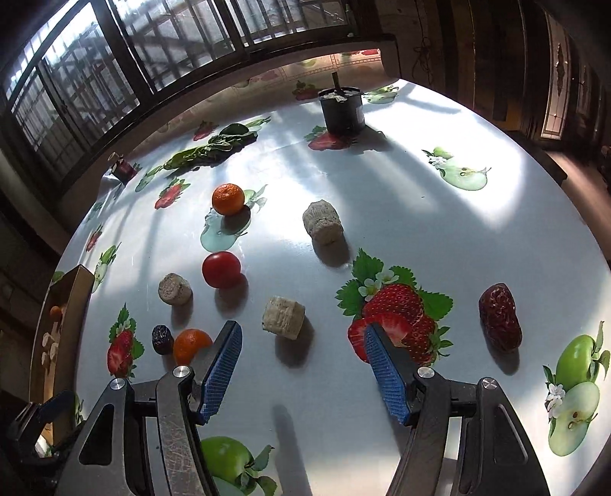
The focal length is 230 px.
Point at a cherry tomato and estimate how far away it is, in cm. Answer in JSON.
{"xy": [221, 267], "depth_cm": 17.4}
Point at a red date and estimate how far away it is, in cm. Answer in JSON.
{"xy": [497, 305], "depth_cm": 10.0}
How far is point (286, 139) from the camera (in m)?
0.316
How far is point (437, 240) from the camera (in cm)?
16.0
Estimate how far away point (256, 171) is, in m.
0.282
